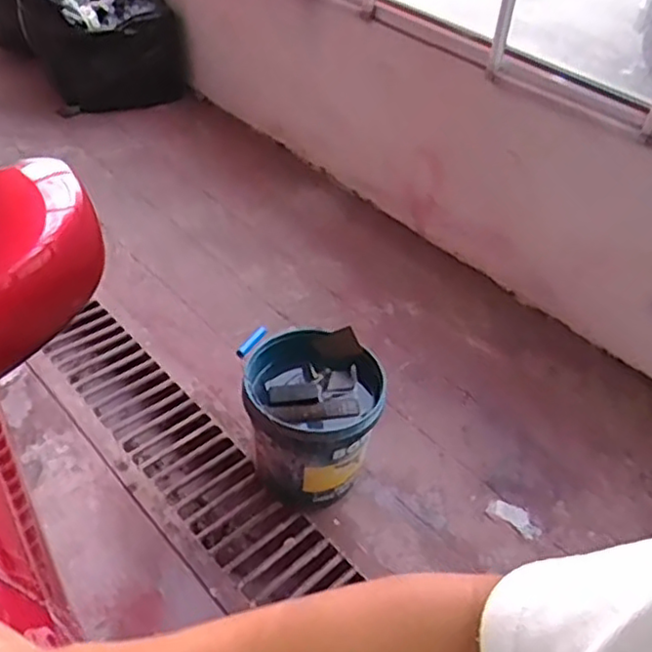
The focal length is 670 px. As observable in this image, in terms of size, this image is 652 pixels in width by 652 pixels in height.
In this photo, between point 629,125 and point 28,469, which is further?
point 629,125

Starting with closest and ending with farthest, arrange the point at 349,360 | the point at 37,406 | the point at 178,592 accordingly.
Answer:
the point at 178,592, the point at 349,360, the point at 37,406

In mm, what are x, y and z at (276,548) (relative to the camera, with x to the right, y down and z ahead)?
(-115, 517, 1567)

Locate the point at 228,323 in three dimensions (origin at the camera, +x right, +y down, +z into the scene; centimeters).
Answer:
(-30.4, -0.8, 210.5)

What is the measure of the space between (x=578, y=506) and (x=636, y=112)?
1095 millimetres

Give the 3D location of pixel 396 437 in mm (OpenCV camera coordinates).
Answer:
(187, 295, 1776)

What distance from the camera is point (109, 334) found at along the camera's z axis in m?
2.086

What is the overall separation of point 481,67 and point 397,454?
1.213 meters

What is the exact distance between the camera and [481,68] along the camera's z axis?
2.075 meters

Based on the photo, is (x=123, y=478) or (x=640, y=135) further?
(x=640, y=135)

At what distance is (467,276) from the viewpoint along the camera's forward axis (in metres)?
2.425

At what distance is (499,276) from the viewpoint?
2.342 m

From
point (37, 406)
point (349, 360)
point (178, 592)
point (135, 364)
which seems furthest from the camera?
point (135, 364)

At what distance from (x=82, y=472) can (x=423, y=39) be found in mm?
1668

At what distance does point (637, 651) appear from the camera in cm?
23.6

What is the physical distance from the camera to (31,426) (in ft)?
5.811

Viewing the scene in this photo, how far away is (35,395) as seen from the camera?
1831mm

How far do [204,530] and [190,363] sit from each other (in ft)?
1.677

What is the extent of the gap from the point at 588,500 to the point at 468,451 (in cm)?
31.9

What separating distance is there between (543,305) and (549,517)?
2.699 feet

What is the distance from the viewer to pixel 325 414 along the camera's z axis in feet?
5.007

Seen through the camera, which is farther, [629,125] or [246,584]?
[629,125]

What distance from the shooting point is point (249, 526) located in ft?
5.297
